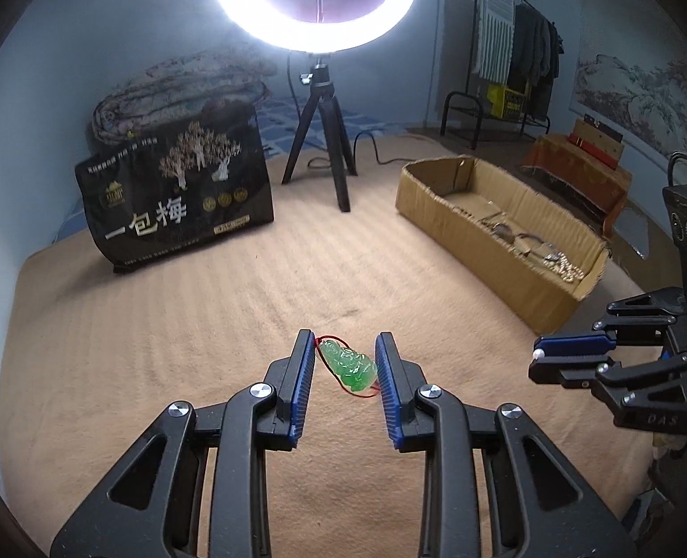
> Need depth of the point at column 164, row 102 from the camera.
0.665 m
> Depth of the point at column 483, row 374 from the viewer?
0.195 m
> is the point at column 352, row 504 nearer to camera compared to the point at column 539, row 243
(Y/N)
Y
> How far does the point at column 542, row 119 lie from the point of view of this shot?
1.692 m
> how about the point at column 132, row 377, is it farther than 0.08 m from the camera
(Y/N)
Y
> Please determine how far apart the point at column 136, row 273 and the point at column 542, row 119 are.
2.930 m
